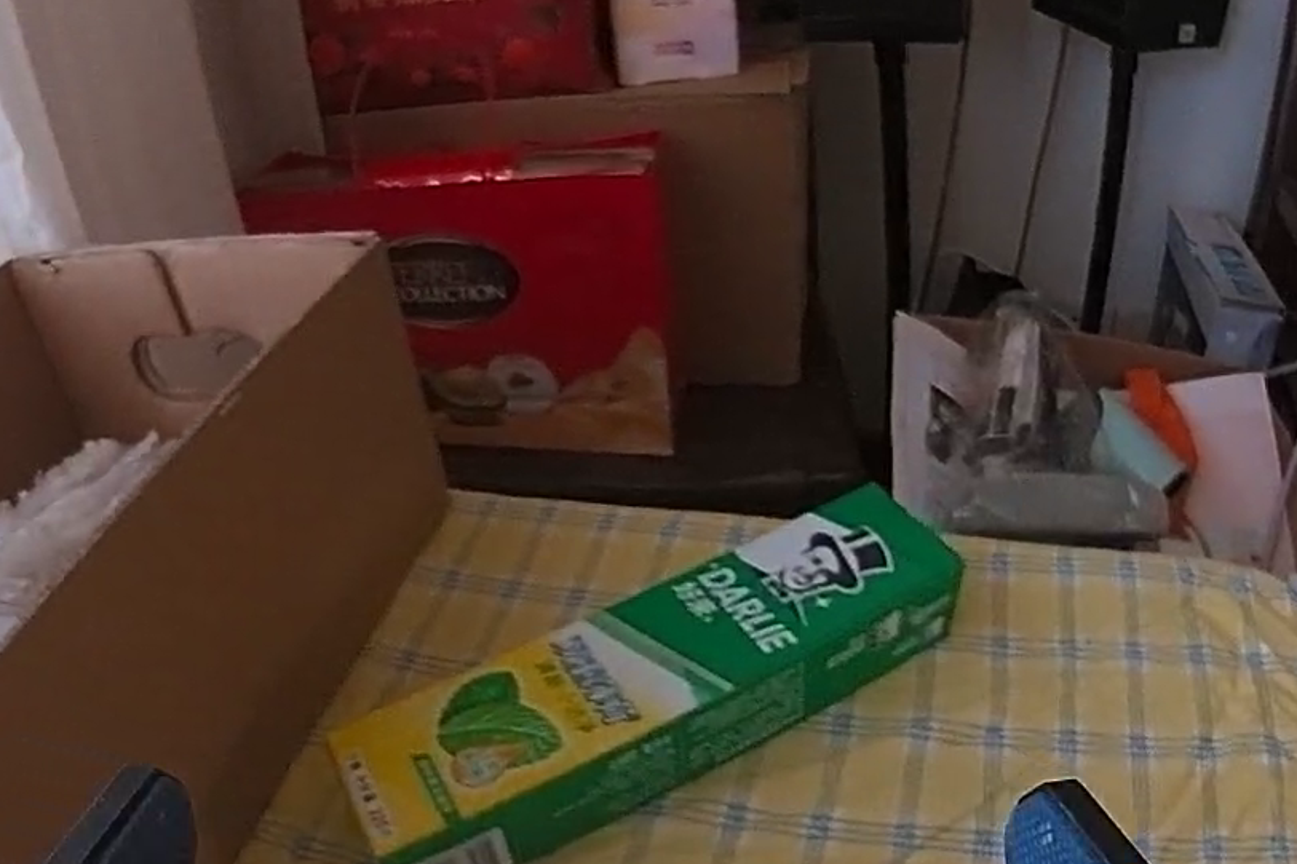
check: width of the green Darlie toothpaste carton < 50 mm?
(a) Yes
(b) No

b

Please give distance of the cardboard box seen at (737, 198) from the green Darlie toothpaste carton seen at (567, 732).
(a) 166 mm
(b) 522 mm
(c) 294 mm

b

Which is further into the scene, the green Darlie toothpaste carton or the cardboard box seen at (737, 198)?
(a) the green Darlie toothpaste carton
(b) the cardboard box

b

